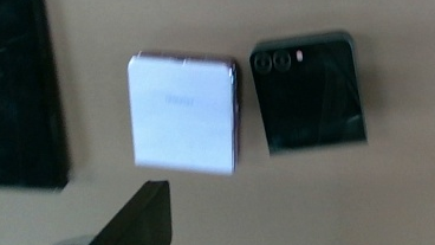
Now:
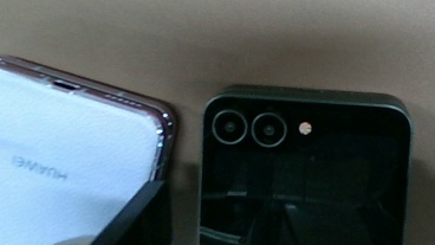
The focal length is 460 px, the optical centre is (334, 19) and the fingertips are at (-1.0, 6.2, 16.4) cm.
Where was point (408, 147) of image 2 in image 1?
[352, 59]
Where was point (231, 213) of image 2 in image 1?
[273, 104]
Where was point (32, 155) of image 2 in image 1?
[174, 94]
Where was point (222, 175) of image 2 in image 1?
[265, 88]
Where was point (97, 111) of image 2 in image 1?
[198, 68]
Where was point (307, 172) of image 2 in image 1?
[305, 78]
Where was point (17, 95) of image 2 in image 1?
[158, 69]
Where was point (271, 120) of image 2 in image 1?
[282, 55]
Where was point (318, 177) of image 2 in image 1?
[311, 80]
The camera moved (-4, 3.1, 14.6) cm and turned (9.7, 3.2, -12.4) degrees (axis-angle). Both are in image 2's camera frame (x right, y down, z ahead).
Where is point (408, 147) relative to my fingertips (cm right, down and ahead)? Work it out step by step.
Same point in image 1: (352, 59)
Lens distortion: small
Without the rotation = (352, 59) rotated by (-9.7, -3.2, 12.4) degrees = (309, 139)
Disparity in x = 309 - 408 = -99 px
Pixels from centre = 309 - 334 = -25 px
Depth = (focal length * move right - pixels from centre * move ahead) / disparity = (460 * (-4) - (-25) * 14.6) / (-99) = (-1840 - (-365)) / (-99) = -1475 / (-99) = 14.9 cm
Right of the camera = (x - centre x) * depth / focal length = (408 - 334) * 14.9 / 460 = 2.4 cm
Down from the camera = (y - centre y) * depth / focal length = (147 - 19) * 14.9 / 460 = 4.1 cm
From the fingertips = (right, down, depth) - fingertips = (2.4, 4.1, 14.9) - (-1.0, 6.2, 16.4) = (3.4, -2.1, -1.5) cm
Between the fingers? no
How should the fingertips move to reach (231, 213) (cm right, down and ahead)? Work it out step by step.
Same point in image 1: (273, 104)
Lens distortion: too large to triangulate
Depth by eye ~ 15.4 cm
Right of the camera = (x - centre x) * depth / focal length = (231 - 334) * 15.4 / 460 = -3.4 cm
Down from the camera = (y - centre y) * depth / focal length = (213 - 19) * 15.4 / 460 = 6.5 cm
From the fingertips = (right, down, depth) - fingertips = (-3.4, 6.5, 15.4) - (-1.0, 6.2, 16.4) = (-2.4, 0.3, -1.0) cm
Between the fingers? maybe
